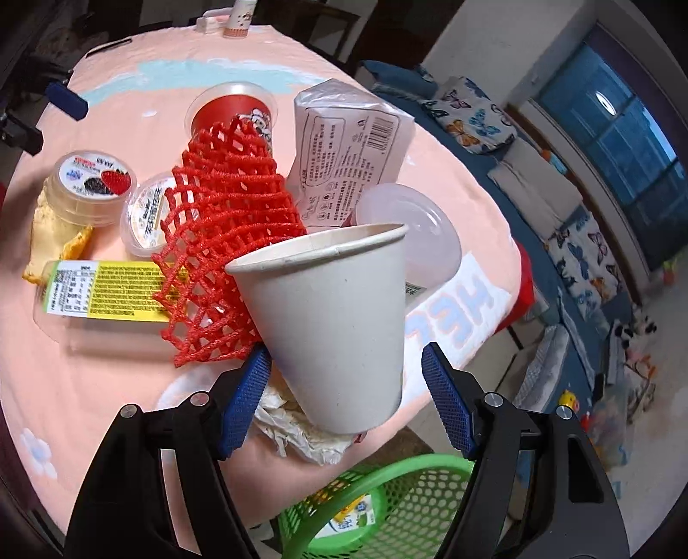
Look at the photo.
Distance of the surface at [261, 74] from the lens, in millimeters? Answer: 363
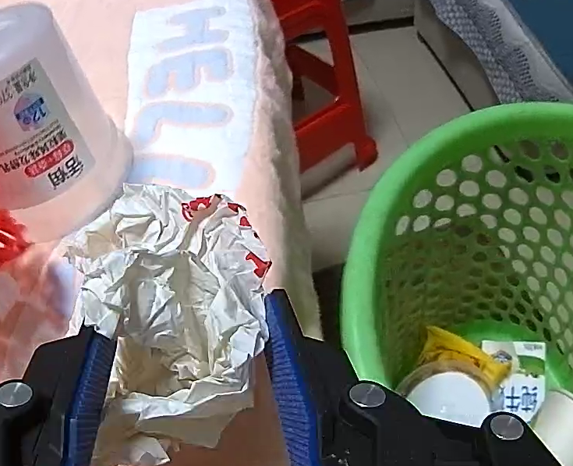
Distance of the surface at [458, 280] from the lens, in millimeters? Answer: 370
